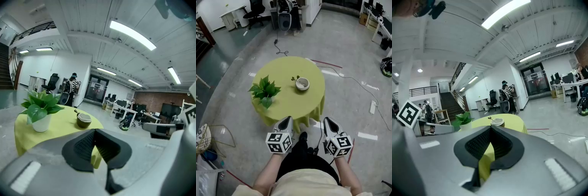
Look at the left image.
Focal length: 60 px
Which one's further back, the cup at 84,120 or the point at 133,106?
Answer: point at 133,106
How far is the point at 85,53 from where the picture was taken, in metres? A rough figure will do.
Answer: 2.4
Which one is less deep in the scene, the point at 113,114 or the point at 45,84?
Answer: point at 45,84
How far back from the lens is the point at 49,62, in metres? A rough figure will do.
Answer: 2.2
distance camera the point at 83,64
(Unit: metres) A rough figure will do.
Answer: 2.5
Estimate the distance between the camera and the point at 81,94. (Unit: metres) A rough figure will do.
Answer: 3.1
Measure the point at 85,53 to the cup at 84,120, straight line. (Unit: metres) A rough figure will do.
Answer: 3.2
